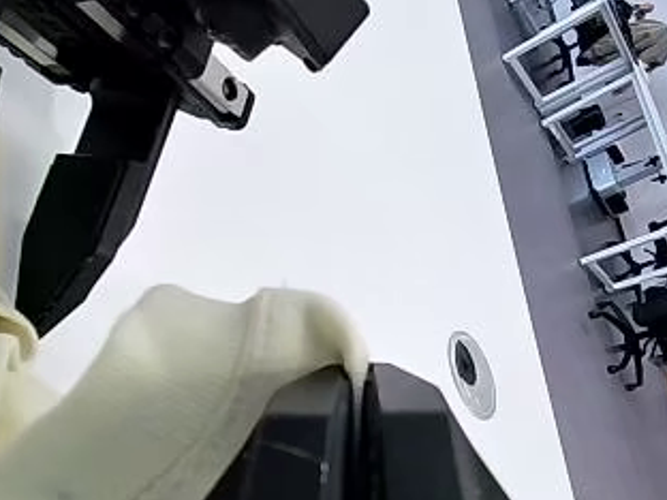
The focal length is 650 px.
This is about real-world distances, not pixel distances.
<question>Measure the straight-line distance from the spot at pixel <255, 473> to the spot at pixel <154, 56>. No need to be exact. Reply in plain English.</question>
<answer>I'd say 151mm.</answer>
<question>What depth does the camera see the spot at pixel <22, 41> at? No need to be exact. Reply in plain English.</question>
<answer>It's about 197mm away.</answer>
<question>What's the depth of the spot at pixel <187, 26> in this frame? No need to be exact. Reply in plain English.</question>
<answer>Close to 189mm.</answer>
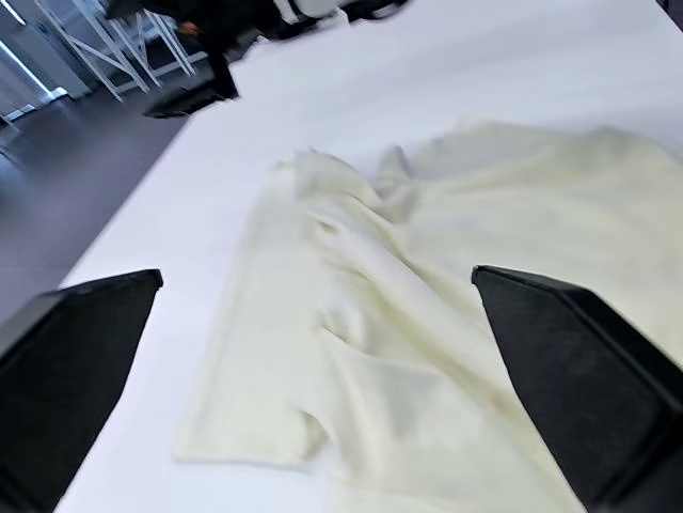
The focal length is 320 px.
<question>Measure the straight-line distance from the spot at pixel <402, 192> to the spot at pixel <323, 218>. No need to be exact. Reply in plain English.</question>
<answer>I'd say 95mm.</answer>
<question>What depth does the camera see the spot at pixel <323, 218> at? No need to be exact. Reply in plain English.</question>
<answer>It's about 378mm away.</answer>
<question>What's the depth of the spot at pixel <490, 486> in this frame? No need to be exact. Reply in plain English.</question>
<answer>Close to 194mm.</answer>
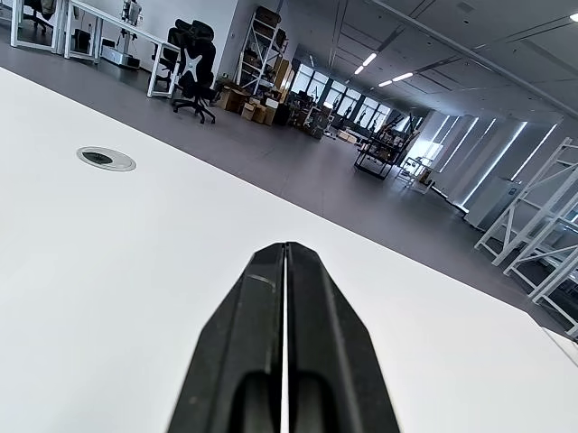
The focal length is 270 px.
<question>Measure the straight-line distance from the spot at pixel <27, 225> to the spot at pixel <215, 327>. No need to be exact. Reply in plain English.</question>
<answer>I'd say 235mm.</answer>
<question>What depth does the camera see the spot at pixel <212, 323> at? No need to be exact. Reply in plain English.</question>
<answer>It's about 62mm away.</answer>
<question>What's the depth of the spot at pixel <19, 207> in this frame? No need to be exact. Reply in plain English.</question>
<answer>Close to 218mm.</answer>
